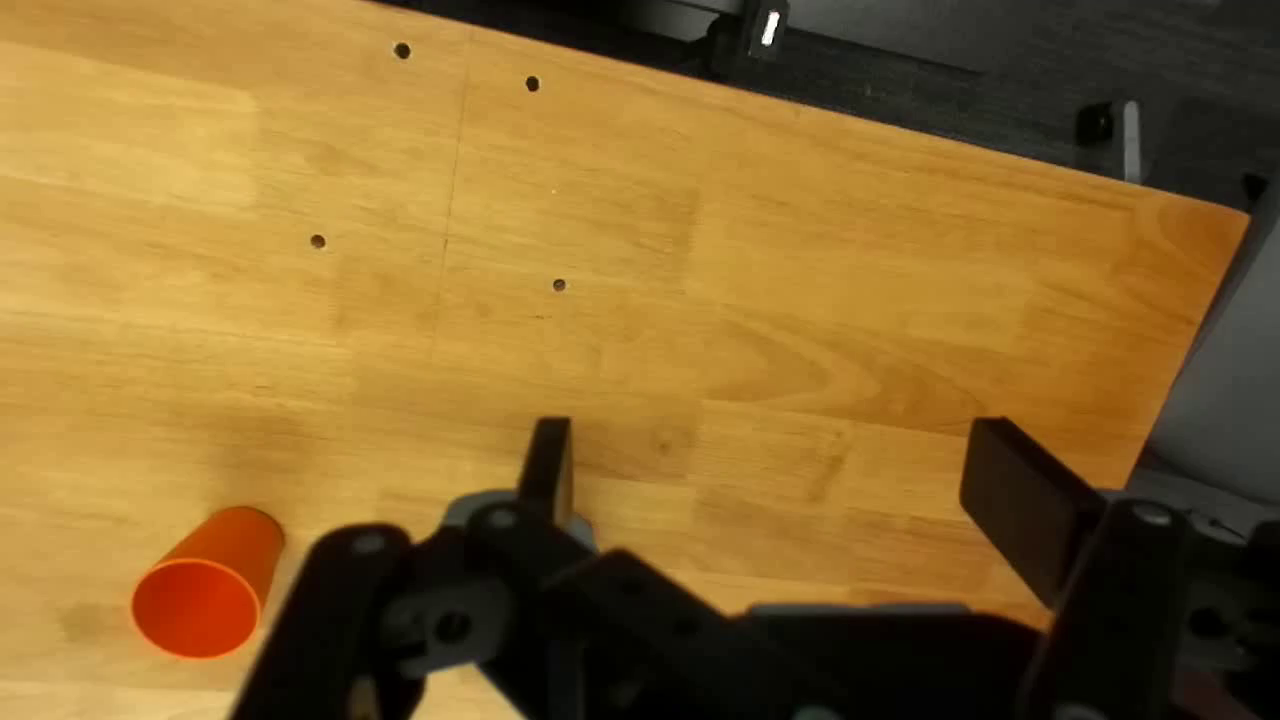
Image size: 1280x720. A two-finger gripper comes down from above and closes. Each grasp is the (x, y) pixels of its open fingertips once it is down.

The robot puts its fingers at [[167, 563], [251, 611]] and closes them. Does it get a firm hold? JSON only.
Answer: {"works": false, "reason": "too_narrow"}

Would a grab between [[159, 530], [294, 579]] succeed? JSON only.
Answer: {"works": true}

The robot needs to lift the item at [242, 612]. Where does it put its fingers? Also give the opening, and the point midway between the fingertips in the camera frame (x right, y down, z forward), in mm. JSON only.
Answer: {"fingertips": [[147, 552], [277, 610]], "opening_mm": 90, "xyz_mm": [-288, 148, 494]}

